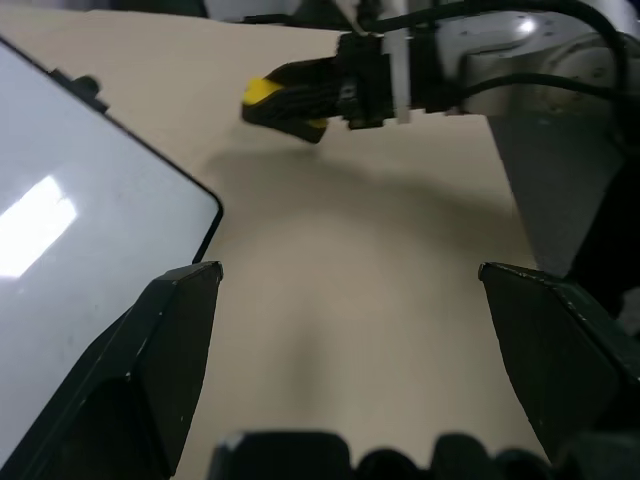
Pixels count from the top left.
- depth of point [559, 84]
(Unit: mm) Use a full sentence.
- Point [559, 84] lies at roughly 232 millimetres from the camera.
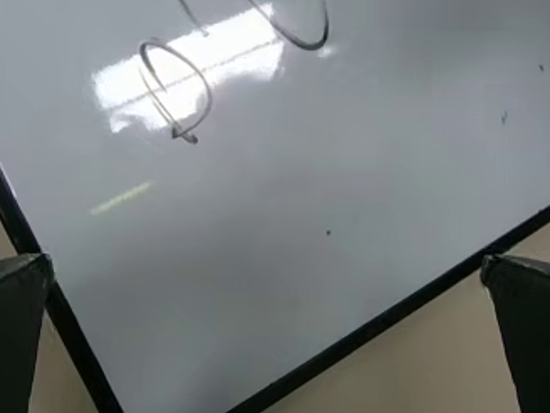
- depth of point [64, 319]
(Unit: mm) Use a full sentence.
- Point [64, 319] lies at roughly 148 millimetres from the camera.
